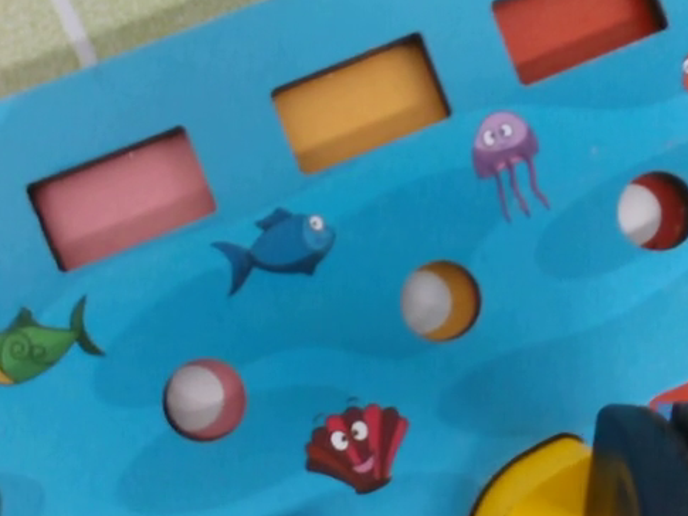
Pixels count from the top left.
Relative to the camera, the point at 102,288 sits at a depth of 0.132 m.
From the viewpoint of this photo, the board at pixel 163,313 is 0.133 m away.
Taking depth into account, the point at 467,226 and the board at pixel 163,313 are 0.049 m apart.
